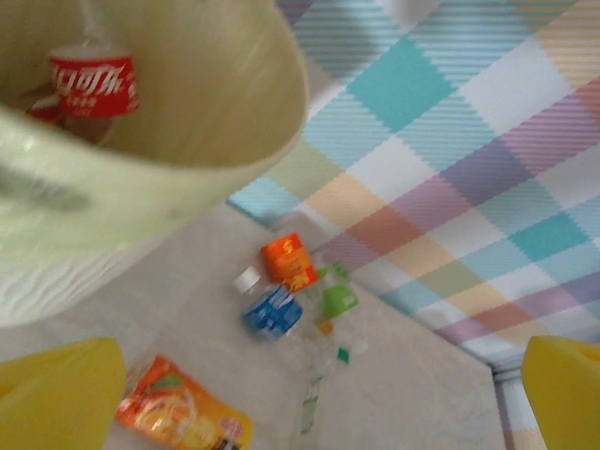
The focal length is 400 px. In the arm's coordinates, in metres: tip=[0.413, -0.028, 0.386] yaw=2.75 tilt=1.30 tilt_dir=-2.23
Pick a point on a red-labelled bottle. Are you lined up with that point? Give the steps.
Red-labelled bottle: at (94, 81)
Where the gripper would land if lowered straight down: below the picture
Offset right in the picture ≈ -0.080 m
Offset up in the picture ≈ 0.247 m
Picture right, in the arm's axes = (cos(yaw), sin(yaw)) = (cos(2.75), sin(2.75)) = (-0.924, 0.382)
Picture up, in the arm's axes = (-sin(yaw), cos(yaw)) = (-0.382, -0.924)
Move = offset right · picture right + offset up · picture up = -0.080 · (-0.924, 0.382) + 0.247 · (-0.382, -0.924) = (-0.020, -0.259) m
Target = tip + move = (0.413, -0.028) + (-0.020, -0.259) = (0.393, -0.287) m
Length of the move = √((-0.020)² + (-0.259)²) = 0.260 m
Lined up (within 0.02 m)? 0.260 ≥ 0.02, so no
